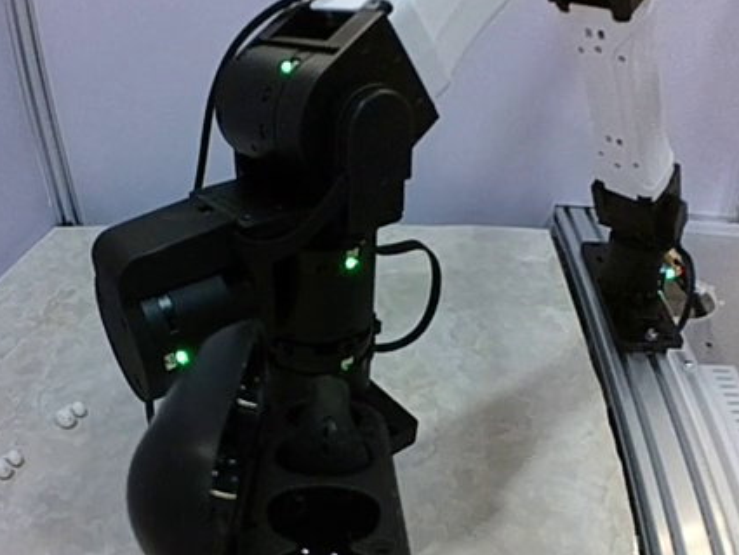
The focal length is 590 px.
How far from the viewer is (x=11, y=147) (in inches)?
28.23

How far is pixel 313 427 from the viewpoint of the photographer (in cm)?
9.2

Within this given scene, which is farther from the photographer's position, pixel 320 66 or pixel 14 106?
pixel 14 106

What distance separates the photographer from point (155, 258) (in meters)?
0.20

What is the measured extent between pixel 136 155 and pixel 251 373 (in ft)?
2.65

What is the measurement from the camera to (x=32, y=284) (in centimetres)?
65.6

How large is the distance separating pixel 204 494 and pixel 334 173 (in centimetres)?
16.6

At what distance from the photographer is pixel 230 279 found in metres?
0.22

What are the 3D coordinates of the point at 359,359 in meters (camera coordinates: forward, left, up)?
(0.282, 0.005, -0.039)

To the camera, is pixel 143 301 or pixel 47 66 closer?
pixel 143 301

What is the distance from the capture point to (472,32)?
0.824ft

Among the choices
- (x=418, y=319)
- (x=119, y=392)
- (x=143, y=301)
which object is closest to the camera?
(x=143, y=301)

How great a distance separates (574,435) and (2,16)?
86.2 cm

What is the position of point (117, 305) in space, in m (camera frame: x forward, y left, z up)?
(0.204, 0.093, -0.010)

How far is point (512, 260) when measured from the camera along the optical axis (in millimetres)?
661

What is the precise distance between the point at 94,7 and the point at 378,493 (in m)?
0.83

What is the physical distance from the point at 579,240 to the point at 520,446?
0.35 meters

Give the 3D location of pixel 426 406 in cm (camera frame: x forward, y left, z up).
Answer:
(46.5, -4.7, -10.2)

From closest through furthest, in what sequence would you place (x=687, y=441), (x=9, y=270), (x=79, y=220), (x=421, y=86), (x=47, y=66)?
1. (x=421, y=86)
2. (x=687, y=441)
3. (x=9, y=270)
4. (x=47, y=66)
5. (x=79, y=220)

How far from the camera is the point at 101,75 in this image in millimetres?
748

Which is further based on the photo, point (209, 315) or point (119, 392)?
point (119, 392)

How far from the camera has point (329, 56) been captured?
20.7 cm

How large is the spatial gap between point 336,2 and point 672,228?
1.301ft
